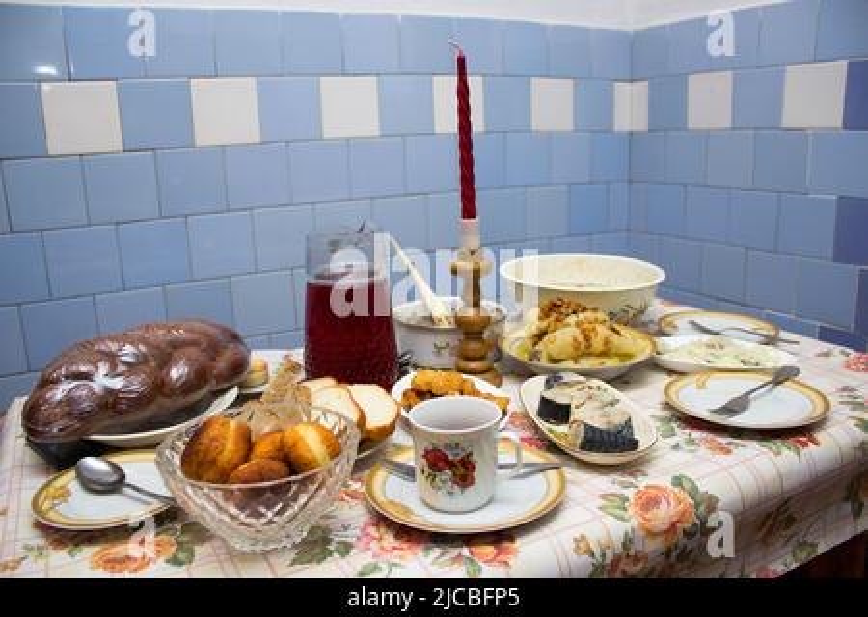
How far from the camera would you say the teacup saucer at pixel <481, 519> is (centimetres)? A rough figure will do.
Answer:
~114 centimetres.
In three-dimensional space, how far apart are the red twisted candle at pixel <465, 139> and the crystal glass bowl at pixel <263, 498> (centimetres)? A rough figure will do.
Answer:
~53 centimetres.
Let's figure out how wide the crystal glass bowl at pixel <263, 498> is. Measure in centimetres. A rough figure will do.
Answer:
~16 centimetres.
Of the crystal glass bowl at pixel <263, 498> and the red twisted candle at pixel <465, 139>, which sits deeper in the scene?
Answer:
The red twisted candle.
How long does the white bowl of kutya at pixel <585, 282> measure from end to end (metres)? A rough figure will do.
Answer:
~0.24 metres.
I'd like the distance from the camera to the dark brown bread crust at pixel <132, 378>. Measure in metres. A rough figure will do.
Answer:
~1.29 metres.
